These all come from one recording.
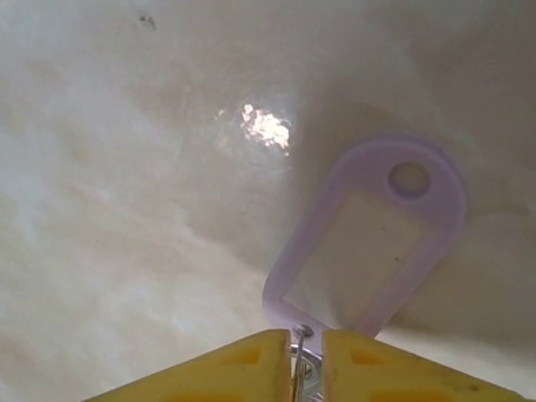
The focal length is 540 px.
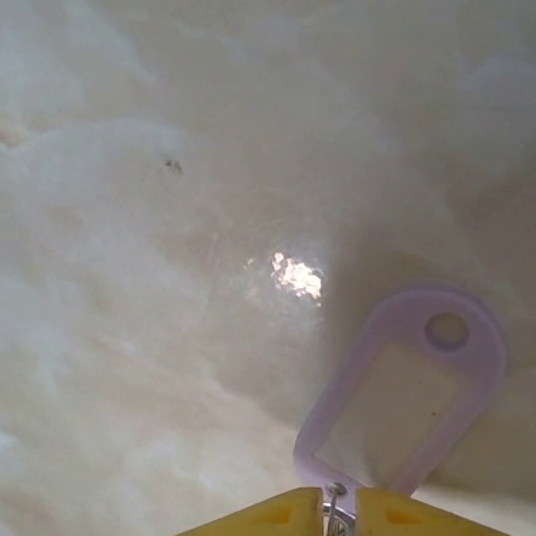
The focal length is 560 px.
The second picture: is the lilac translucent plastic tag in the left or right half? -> right
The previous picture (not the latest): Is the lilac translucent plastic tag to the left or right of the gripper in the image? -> right
